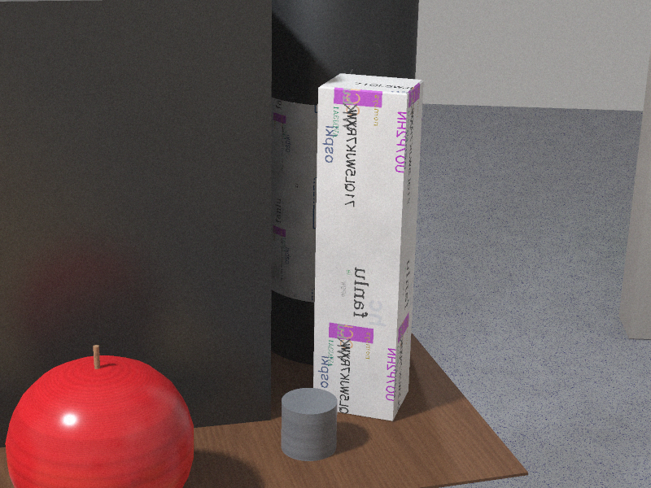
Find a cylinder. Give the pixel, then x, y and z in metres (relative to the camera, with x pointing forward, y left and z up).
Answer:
(308, 424), at (0.537, 0.008, -0.088)

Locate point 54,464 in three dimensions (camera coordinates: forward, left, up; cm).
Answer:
(44.4, 10.9, -8.9)

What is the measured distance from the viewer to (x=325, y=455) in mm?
546

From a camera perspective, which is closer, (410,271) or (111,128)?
(111,128)

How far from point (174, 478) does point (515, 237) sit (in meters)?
3.029

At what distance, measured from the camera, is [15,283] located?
0.524 metres

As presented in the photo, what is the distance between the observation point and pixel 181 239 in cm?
53.6

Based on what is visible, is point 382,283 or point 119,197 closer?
point 119,197

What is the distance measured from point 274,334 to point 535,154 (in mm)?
3822

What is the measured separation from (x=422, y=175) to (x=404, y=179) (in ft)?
11.574

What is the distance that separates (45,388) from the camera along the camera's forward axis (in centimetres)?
46.3

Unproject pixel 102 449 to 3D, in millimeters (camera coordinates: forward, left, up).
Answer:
(444, 90, -83)

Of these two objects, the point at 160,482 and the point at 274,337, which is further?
the point at 274,337

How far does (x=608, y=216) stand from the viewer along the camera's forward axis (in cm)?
362.7

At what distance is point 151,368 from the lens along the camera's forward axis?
48.5 cm

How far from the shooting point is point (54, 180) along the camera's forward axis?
0.512 metres

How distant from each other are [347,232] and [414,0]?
0.138m

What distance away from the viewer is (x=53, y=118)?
0.502m
